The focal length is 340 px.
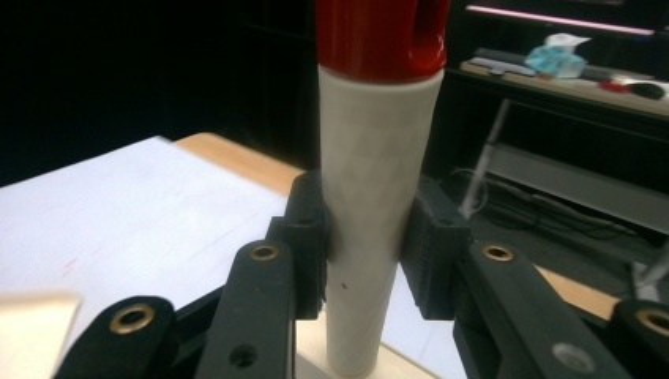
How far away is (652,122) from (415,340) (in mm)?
892

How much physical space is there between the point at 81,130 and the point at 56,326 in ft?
3.087

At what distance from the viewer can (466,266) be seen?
0.071 meters

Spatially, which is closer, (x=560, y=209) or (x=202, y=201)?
(x=202, y=201)

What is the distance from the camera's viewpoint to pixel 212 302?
0.070 meters

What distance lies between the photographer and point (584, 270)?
142.8cm

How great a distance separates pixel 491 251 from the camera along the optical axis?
0.072 metres

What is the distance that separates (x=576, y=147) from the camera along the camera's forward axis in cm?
139.7

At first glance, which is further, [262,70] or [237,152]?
[262,70]

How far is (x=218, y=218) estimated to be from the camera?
0.414 meters

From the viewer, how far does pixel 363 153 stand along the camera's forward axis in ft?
0.228

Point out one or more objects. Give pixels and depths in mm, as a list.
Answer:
- red cap (379,37): 55 mm

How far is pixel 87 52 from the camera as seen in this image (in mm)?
963

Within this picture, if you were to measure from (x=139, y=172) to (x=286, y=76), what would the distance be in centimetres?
104.2

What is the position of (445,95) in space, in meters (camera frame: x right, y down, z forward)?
(0.511, -0.428, 1.564)

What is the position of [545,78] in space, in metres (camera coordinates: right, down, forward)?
(0.629, -0.330, 1.014)

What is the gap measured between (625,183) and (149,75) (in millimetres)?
1783

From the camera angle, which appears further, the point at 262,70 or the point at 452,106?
the point at 452,106
